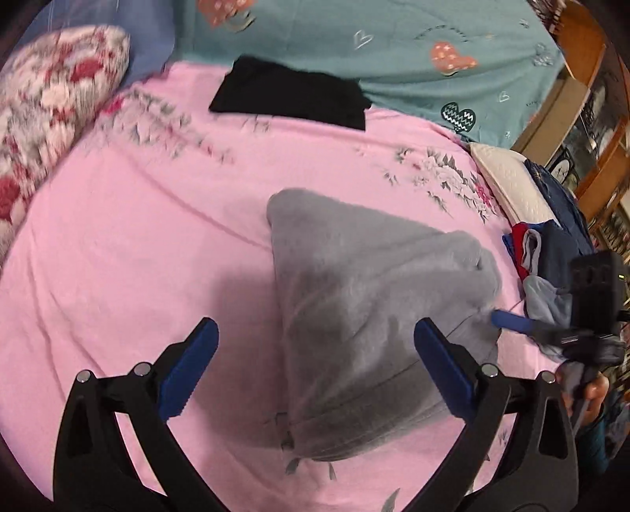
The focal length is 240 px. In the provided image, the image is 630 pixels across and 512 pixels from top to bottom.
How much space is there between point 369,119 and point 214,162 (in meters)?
0.325

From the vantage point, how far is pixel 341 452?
10.5 centimetres

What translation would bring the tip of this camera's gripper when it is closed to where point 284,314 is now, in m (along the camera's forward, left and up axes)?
(0.045, 0.022, -0.013)

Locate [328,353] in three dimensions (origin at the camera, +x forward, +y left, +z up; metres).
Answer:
(0.139, -0.009, -0.063)

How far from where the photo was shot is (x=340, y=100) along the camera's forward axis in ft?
1.274

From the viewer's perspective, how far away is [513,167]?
1.632 feet

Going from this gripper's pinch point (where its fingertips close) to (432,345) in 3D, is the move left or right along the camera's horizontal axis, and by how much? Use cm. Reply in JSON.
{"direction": "right", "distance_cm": 4.9}

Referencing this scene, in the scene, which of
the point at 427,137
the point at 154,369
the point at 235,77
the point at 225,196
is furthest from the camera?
the point at 427,137

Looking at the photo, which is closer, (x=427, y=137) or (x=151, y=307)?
(x=151, y=307)

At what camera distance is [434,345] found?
85 millimetres

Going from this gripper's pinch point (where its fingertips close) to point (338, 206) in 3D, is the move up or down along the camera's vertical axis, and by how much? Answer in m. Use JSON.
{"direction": "up", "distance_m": 0.073}

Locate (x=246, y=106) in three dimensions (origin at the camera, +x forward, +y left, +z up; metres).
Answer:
(0.323, 0.108, 0.228)

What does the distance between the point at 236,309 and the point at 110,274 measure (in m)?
0.134

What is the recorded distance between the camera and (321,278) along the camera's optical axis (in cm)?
16.5

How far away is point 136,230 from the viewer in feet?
0.666

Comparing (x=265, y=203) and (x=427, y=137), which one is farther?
(x=427, y=137)

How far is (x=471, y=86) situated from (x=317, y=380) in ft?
2.685

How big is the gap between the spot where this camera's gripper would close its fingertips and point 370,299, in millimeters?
46

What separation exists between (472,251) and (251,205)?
0.805ft

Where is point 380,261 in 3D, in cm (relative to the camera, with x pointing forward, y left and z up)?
(17.5, -4.8, -0.8)

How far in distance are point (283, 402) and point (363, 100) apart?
0.489m

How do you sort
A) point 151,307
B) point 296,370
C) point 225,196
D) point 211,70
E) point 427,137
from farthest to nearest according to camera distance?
point 427,137, point 211,70, point 225,196, point 151,307, point 296,370

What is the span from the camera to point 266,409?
0.506ft

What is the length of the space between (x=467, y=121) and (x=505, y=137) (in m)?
0.204

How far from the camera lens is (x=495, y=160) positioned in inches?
20.48

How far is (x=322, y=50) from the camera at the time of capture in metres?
0.419

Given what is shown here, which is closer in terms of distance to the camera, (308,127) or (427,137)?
(308,127)
